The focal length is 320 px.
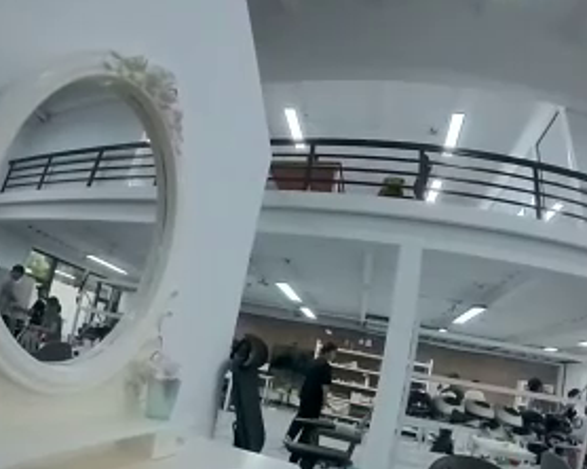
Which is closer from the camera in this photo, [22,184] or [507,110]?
[22,184]

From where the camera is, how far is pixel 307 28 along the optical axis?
403.3 centimetres

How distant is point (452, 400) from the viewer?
258.7 centimetres

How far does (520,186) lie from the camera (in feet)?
11.541

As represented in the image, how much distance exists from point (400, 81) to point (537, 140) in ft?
7.870

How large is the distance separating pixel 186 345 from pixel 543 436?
3.298 meters

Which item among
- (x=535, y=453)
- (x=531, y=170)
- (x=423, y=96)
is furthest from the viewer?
(x=423, y=96)

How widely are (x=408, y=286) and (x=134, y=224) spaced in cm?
266.2

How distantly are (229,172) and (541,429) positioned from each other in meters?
3.417

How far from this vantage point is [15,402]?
1.110 ft

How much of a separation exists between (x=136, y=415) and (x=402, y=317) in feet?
8.585

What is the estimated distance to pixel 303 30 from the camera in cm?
406.5

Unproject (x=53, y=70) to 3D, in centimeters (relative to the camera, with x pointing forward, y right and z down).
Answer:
(42.0, -36.1, -28.0)

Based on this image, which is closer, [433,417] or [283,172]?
[433,417]

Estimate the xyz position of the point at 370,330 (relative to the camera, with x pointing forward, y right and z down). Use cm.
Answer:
(523.6, 134.6, 160.1)

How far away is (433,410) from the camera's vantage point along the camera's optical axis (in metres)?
2.551

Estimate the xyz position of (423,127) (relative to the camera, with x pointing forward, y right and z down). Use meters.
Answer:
(4.905, 1.989, -1.695)

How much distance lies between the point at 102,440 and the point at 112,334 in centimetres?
26.5

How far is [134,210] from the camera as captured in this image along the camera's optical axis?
705 millimetres

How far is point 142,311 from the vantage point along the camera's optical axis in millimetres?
679

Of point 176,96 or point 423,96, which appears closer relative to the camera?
point 176,96

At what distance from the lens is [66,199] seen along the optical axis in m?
0.515

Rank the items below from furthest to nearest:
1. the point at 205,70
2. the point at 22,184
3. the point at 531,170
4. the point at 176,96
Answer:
the point at 531,170 → the point at 205,70 → the point at 176,96 → the point at 22,184
